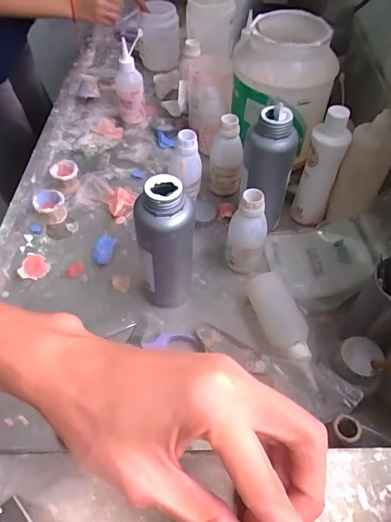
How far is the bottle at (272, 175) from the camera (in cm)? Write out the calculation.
Opposite edges: (293, 114), (266, 220)
Real size ≈ 15.0 cm
Size in pixels = √((293 − 266)² + (220 − 114)²) = 109 px
Focal length ≈ 410 px
Depth = focal length × real size / size in pixels = 410 × 15.0 / 109 = 56.4 cm
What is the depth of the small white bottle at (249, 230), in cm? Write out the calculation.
Opposite edges: (256, 188), (239, 273)
Real size ≈ 11.5 cm
Size in pixels = √((256 − 239)² + (273 − 188)²) = 87 px
Depth = focal length × real size / size in pixels = 410 × 11.5 / 87 = 54.2 cm
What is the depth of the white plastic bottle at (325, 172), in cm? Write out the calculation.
Opposite edges: (343, 105), (300, 224)
Real size ≈ 18.0 cm
Size in pixels = √((343 − 300)² + (224 − 105)²) = 127 px
Depth = focal length × real size / size in pixels = 410 × 18.0 / 127 = 58.1 cm
